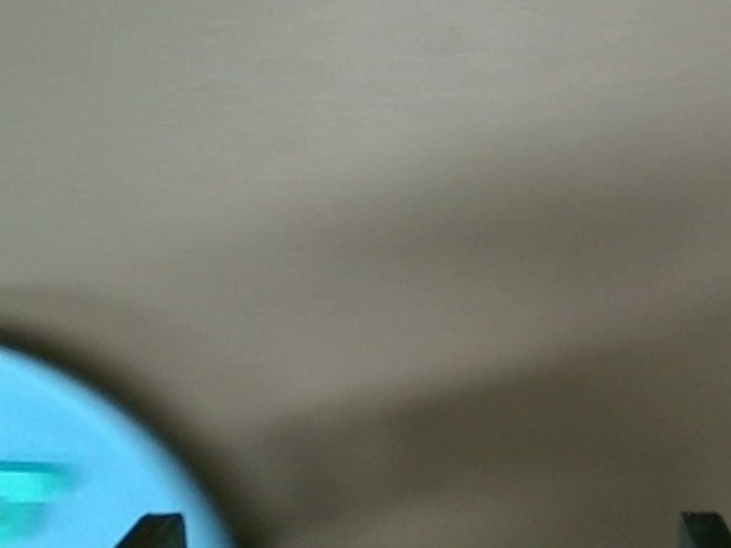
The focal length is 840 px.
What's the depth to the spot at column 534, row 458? About 25 centimeters
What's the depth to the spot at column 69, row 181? About 25 centimeters
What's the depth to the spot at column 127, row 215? About 25 centimeters
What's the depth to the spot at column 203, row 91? About 24 centimeters
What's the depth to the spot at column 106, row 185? About 25 centimeters
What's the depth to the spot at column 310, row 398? About 25 centimeters
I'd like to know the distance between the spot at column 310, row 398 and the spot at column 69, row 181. About 9 centimeters
